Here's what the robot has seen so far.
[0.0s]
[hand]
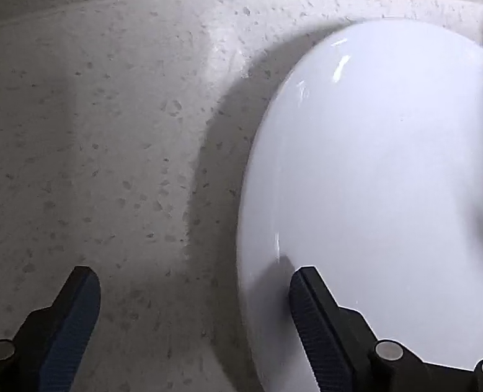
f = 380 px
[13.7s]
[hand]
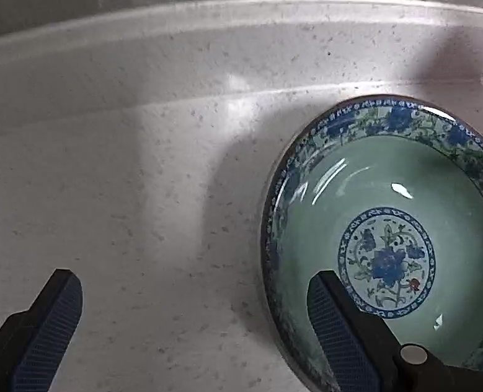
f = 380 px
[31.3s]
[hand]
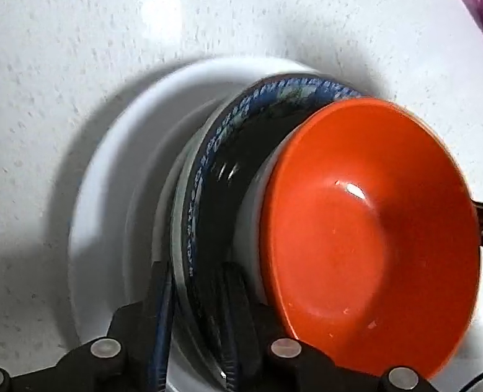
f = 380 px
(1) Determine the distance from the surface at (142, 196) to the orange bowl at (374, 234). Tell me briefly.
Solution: Approximately 0.099 m.
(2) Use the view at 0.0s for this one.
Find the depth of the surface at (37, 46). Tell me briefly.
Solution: 0.126 m or so.
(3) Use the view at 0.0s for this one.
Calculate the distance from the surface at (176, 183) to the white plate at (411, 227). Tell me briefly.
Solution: roughly 0.092 m
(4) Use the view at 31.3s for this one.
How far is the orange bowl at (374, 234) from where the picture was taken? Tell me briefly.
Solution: Estimated at 0.158 m.
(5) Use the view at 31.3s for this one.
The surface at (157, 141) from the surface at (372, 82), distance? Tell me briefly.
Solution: The distance is about 0.171 m.
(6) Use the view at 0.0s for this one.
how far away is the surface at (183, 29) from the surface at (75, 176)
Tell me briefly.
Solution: 0.073 m or so.
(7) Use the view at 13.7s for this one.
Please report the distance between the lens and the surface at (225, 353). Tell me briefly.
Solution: Looks like 0.159 m.
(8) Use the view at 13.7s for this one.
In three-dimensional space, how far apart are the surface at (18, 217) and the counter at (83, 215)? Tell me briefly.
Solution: ~0.035 m
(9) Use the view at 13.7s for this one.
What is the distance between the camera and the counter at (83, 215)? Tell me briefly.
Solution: 0.175 m or so.
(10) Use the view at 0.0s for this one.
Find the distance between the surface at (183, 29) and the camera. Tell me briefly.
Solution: Approximately 0.142 m.
